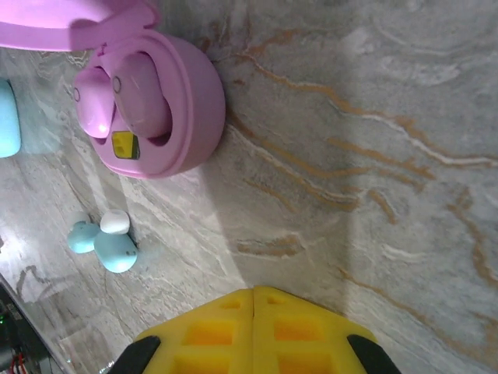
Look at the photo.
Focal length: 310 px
Judging from the image, the pinkish earbud at pixel 142,105 is about 2.1 centimetres long.
In camera coordinates, the pink charging case at pixel 113,27 has a depth of 8.7 centimetres.
